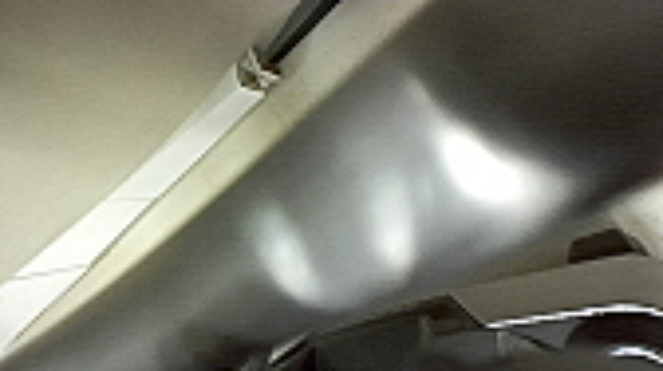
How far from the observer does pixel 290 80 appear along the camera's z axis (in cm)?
80.1

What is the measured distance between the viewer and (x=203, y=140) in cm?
80.9

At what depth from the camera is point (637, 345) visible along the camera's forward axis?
0.918 feet

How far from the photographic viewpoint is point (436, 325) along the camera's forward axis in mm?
406

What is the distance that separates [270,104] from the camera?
817 mm

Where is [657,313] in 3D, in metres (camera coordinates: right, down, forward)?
(0.260, 0.103, 0.284)

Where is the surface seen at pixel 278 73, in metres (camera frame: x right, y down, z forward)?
(-0.118, -0.254, 0.804)

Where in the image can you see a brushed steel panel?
(416, 199)

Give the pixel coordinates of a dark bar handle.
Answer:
(297,25)

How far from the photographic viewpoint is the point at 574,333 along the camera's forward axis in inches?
12.20

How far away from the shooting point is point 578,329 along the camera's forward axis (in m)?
0.308

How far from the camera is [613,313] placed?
296 mm

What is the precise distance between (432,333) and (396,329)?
6.8 cm
